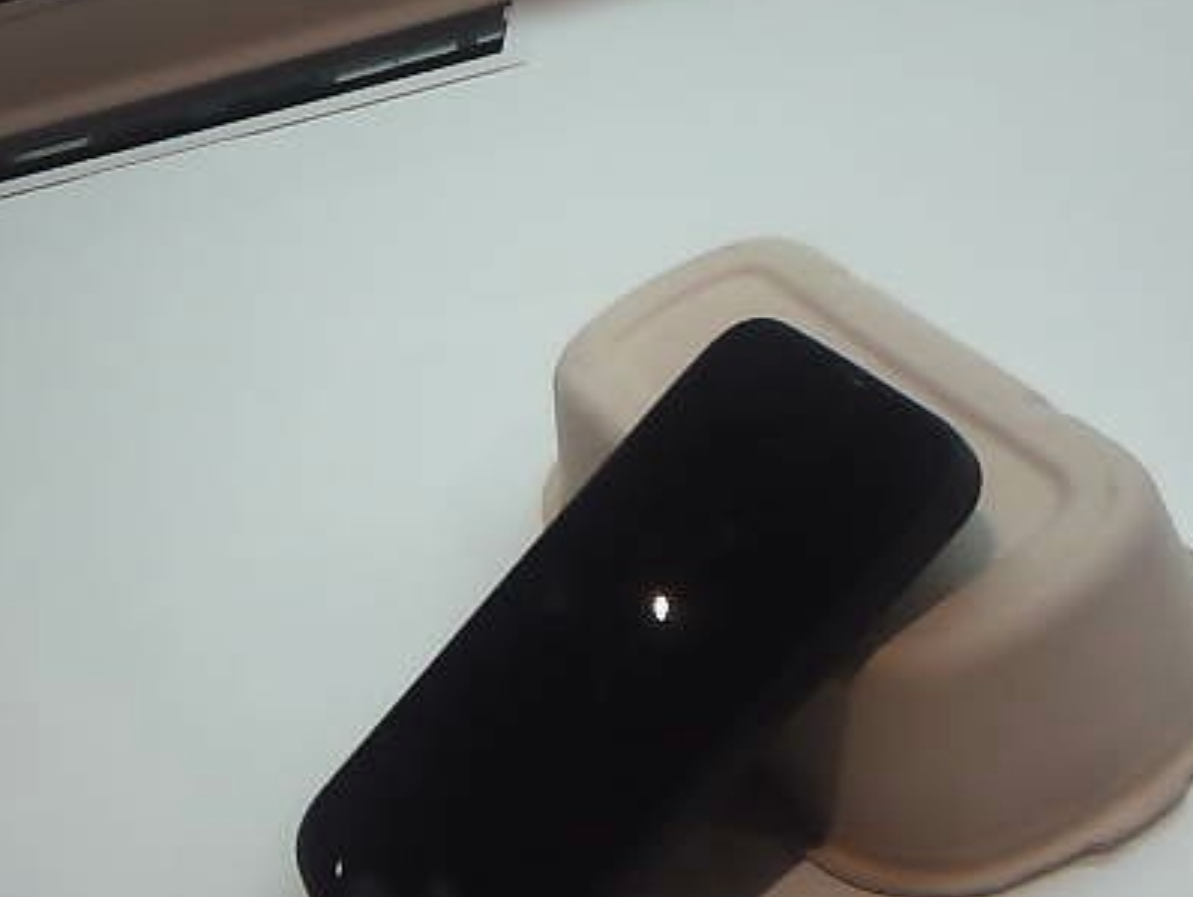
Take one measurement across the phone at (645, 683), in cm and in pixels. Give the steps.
Real size ≈ 8.4 cm
Opposite edges: (514, 570), (814, 828)
Apparent size = √((814 - 514)² + (828 - 570)²) = 396 px
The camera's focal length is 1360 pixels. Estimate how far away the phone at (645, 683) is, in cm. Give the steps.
Depth = focal length × real size / apparent size = 1360 × 8.4 / 396 = 28.8 cm
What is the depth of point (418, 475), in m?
0.42
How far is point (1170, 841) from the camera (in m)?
0.27
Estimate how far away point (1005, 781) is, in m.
0.27
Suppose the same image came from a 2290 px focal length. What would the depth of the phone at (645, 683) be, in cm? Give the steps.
Depth = focal length × real size / apparent size = 2290 × 8.4 / 396 = 48.6 cm
